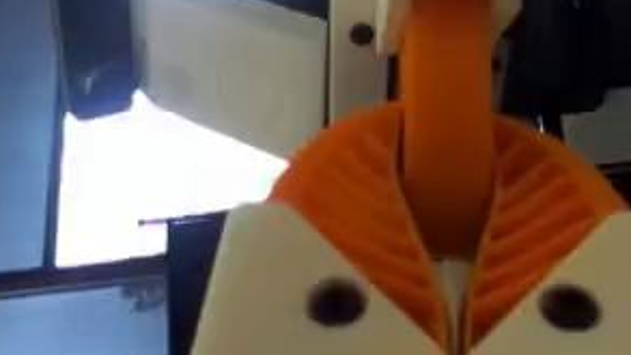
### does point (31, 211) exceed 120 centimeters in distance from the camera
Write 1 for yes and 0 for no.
1

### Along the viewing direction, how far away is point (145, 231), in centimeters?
about 237.3 centimeters

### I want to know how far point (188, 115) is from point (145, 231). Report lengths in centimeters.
about 209.3 centimeters

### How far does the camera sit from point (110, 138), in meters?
about 2.455 meters

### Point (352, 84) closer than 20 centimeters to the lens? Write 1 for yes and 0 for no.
0

